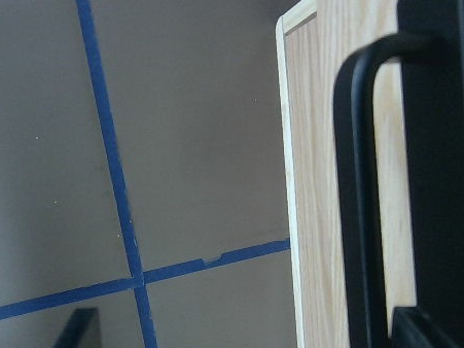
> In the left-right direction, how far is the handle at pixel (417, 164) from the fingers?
Something like 6.3 cm to the right.
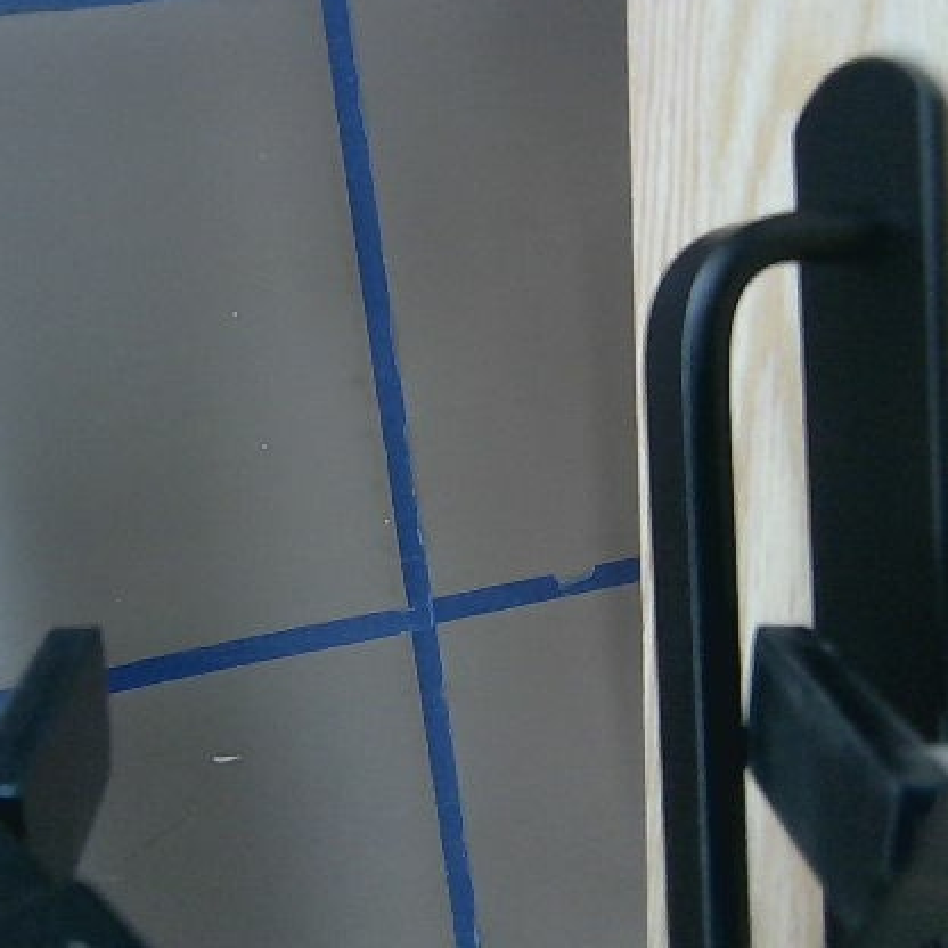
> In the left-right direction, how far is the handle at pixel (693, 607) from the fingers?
Something like 3.5 cm to the right.
